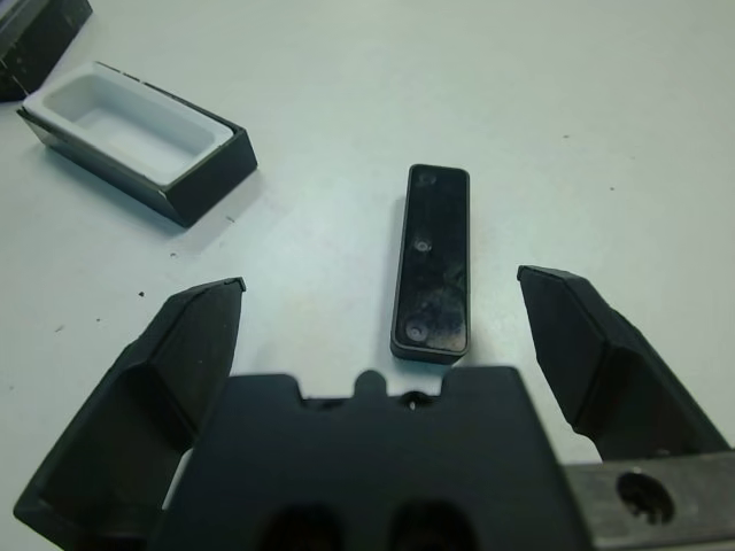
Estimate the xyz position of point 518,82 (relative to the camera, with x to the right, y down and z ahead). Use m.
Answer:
(0.088, -0.135, 0.215)

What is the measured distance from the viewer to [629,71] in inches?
8.91

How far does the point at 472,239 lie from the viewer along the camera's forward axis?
156 millimetres

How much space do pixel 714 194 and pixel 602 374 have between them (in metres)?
0.176

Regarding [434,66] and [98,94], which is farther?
[434,66]

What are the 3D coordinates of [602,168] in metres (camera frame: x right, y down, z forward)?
(0.119, -0.067, 0.181)

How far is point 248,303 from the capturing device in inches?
5.37

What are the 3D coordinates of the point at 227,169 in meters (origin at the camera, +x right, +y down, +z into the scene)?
(-0.069, -0.057, 0.155)

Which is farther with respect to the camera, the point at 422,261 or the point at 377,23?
the point at 377,23

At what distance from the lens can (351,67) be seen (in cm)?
21.6

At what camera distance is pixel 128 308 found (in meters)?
0.132

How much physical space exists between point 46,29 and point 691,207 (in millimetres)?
386

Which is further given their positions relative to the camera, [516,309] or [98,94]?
[98,94]

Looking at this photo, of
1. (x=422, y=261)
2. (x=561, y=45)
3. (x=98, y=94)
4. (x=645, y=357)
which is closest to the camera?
(x=645, y=357)

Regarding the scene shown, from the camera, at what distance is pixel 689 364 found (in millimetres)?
131

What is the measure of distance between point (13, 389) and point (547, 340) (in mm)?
179

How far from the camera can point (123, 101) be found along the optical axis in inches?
6.68

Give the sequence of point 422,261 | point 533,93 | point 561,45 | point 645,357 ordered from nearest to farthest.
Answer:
point 645,357, point 422,261, point 533,93, point 561,45

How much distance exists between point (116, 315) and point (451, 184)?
146mm

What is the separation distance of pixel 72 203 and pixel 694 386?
274mm

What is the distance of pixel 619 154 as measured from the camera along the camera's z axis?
0.187 metres

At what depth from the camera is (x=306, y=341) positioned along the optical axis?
0.130 m

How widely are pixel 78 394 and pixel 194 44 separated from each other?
0.745ft
